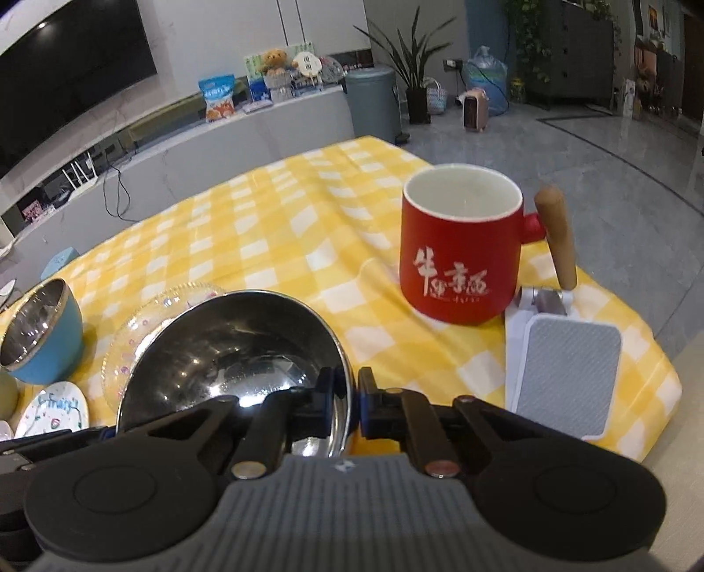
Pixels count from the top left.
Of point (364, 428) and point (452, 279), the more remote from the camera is point (452, 279).
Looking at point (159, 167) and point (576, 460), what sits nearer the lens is point (576, 460).
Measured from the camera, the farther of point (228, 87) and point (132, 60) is point (228, 87).
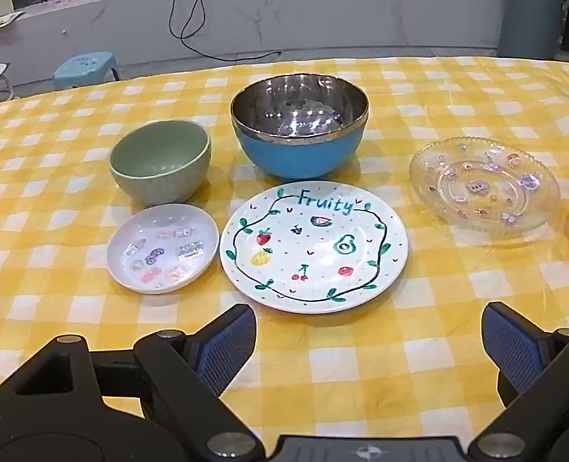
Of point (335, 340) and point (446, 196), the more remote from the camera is point (446, 196).
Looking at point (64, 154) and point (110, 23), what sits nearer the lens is point (64, 154).
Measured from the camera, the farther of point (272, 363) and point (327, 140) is point (327, 140).
